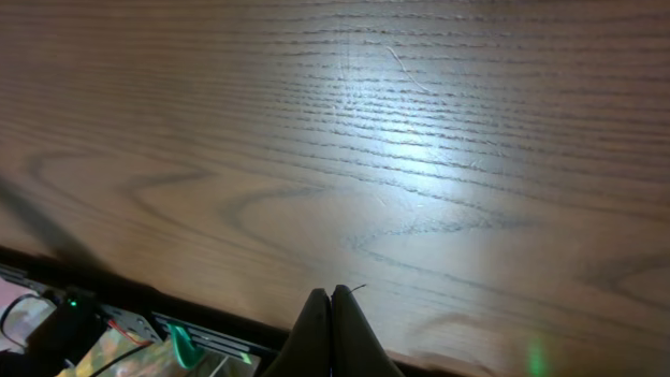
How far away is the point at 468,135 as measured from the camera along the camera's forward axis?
0.16 metres

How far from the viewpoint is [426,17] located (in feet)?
0.45

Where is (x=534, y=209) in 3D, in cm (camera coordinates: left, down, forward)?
(-10.0, 1.1, 17.5)

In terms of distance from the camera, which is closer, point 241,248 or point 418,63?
point 418,63

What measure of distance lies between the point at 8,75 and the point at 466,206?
1.039 ft

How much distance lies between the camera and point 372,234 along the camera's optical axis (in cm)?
22.4

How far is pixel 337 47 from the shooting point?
0.505ft

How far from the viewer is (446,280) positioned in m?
0.23

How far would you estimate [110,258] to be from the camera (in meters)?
0.38

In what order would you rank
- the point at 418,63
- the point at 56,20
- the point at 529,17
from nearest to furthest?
1. the point at 529,17
2. the point at 418,63
3. the point at 56,20

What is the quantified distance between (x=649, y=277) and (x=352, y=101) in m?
0.17

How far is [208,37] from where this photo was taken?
17.0 centimetres

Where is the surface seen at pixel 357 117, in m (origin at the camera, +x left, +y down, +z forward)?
(-0.011, -0.035, 0.173)

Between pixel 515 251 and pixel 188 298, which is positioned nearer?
pixel 515 251

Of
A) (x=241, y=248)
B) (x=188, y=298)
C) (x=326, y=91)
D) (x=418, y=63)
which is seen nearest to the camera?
(x=418, y=63)

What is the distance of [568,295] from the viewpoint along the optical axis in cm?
20.5

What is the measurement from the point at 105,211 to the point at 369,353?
336 millimetres

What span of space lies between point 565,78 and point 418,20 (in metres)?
0.06

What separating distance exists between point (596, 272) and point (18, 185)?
19.11 inches

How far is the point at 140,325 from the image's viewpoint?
1.342ft

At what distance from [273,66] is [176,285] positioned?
0.966 feet

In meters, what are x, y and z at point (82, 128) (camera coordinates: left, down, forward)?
(0.185, -0.044, 0.248)
